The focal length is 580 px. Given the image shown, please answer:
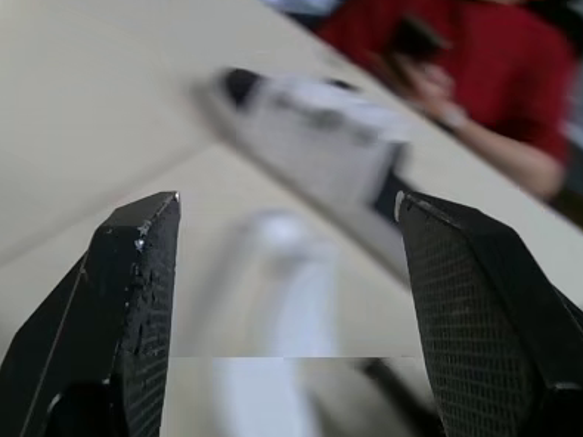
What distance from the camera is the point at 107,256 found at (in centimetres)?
7.1

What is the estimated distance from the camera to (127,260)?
70mm

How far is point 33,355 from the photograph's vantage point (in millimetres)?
62

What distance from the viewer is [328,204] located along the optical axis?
0.388 meters

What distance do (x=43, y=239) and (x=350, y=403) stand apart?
0.550 ft

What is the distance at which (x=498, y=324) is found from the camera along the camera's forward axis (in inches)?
2.74

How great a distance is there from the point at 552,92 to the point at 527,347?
1.033 meters

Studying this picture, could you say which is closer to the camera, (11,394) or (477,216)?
(11,394)

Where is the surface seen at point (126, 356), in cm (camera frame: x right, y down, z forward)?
(-1.8, 1.5, 6.4)

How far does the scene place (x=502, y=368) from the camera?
2.71 inches

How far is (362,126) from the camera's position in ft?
1.276

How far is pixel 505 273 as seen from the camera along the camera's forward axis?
7.2cm

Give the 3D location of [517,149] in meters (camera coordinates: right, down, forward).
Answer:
(0.358, -0.111, 0.955)

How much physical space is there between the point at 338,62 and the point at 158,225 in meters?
0.676

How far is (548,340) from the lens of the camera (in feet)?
0.215

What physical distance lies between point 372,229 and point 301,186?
0.176 feet

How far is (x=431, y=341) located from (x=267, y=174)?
0.310 m

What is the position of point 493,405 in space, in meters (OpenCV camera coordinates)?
(0.023, 0.021, 0.071)

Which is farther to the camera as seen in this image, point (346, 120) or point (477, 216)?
point (346, 120)

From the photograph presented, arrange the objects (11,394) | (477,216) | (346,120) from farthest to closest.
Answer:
(346,120)
(477,216)
(11,394)

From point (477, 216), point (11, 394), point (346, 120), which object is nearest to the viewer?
point (11, 394)
